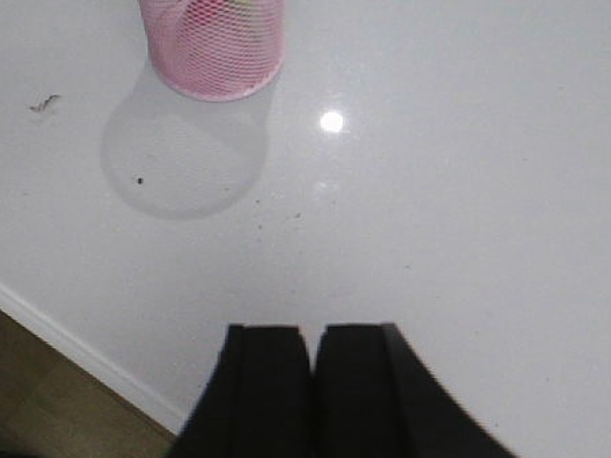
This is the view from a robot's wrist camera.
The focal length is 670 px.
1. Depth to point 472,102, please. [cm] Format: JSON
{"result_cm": 40.0}
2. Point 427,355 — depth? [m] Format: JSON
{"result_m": 0.338}
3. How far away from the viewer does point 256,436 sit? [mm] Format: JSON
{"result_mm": 87}
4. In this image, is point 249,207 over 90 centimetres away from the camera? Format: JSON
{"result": false}
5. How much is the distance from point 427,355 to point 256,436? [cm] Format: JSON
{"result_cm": 26.2}
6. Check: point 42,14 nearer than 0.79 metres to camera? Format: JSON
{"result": true}
